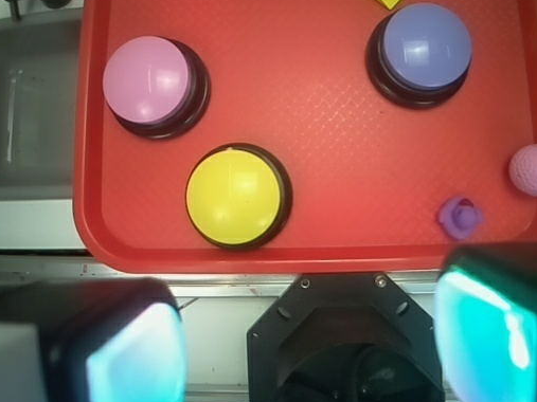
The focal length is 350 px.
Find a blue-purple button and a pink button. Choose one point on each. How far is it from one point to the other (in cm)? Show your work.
Blue-purple button: at (419, 49), depth ≈ 26.7 cm
Pink button: at (149, 80), depth ≈ 26.8 cm
Gap across the image ≈ 21.1 cm
Depth gap = 26.8 - 26.7 = 0.1 cm
Straight-line distance = sqrt(gap across the image^2 + depth gap^2) = sqrt(21.1^2 + 0.1^2) = 21.1 cm
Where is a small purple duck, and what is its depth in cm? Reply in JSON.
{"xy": [460, 216], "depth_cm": 27.7}
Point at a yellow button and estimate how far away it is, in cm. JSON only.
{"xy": [235, 195], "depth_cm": 25.6}
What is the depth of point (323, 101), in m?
0.30
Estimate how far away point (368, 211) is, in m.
0.29
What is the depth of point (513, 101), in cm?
30.2
